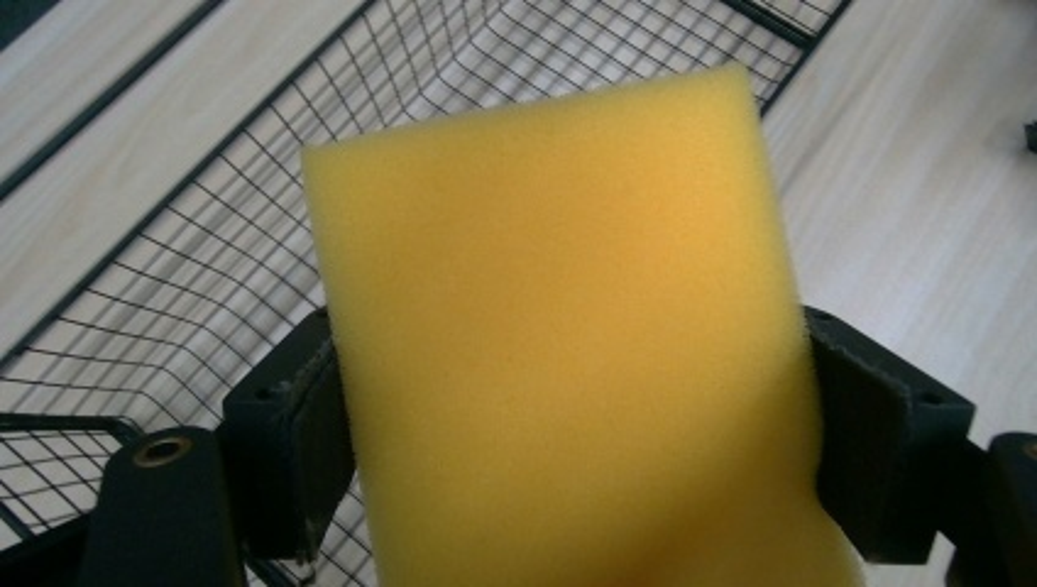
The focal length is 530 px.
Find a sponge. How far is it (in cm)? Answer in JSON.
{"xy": [563, 355], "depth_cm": 7.3}
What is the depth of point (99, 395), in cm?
24.4
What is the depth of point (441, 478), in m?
0.07
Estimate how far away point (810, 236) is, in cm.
25.4
